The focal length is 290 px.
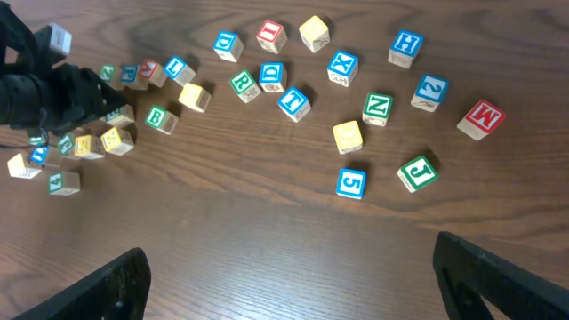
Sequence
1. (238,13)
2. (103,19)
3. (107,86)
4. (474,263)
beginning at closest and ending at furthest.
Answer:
(474,263) < (107,86) < (238,13) < (103,19)

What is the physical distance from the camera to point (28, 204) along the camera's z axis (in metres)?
0.493

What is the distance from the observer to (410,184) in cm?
32.8

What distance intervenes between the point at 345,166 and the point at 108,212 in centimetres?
36.8

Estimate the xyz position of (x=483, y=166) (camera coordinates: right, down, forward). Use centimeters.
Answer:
(23.6, 1.0, 33.5)

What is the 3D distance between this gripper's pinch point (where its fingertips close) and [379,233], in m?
0.284

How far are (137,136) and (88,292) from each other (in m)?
0.443

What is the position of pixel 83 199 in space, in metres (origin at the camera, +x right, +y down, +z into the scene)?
(-0.323, 0.067, 0.465)

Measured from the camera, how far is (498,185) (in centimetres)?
32.7

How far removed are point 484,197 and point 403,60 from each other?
192 millimetres

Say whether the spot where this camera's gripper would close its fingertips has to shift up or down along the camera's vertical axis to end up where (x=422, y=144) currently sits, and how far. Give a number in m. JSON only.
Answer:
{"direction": "up", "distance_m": 0.052}

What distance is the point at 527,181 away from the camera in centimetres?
32.1

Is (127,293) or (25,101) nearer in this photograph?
(127,293)

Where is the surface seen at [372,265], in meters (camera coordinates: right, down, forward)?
(0.107, 0.127, 0.342)

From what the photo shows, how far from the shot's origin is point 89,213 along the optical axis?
0.457 m

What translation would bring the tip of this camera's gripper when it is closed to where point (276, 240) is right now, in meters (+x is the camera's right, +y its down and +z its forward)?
(-0.006, 0.072, 0.280)

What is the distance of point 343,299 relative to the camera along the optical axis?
0.341 meters

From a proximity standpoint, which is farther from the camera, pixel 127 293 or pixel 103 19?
pixel 103 19

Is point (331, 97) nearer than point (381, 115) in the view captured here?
No

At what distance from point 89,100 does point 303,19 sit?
0.315 metres

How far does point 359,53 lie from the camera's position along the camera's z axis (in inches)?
15.80

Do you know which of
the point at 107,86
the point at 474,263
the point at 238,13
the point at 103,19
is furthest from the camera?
the point at 103,19

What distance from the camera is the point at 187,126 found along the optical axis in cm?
44.4

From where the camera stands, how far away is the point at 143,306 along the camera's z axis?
3.67 inches

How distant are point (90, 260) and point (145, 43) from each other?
1.210 feet

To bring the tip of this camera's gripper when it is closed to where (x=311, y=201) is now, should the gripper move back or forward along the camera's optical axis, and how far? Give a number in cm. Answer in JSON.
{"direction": "forward", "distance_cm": 28.0}
